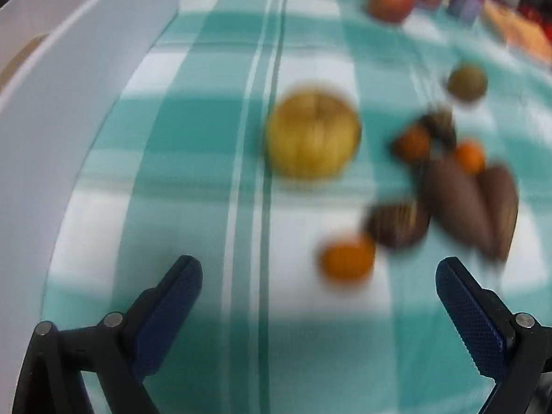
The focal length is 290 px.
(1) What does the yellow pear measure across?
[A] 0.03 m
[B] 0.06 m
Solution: [B] 0.06 m
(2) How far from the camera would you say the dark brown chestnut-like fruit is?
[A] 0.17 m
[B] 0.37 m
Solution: [A] 0.17 m
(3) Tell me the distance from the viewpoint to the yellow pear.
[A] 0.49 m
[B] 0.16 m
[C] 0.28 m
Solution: [B] 0.16 m
